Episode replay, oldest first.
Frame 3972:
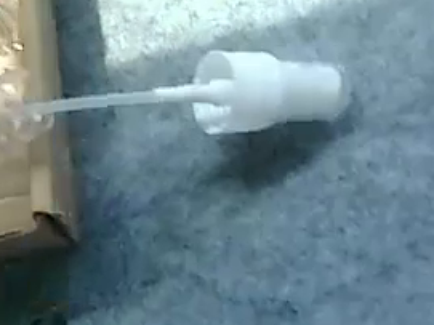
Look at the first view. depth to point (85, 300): 8.3 in
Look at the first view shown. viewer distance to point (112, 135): 8.9 in
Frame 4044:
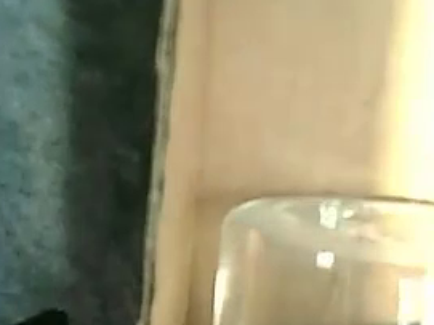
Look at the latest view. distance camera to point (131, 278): 5.1 in
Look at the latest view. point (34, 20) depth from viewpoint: 4.4 in
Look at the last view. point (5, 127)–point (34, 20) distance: 0.8 in
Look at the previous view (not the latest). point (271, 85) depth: 7.8 in
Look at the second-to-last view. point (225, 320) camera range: 8.1 in
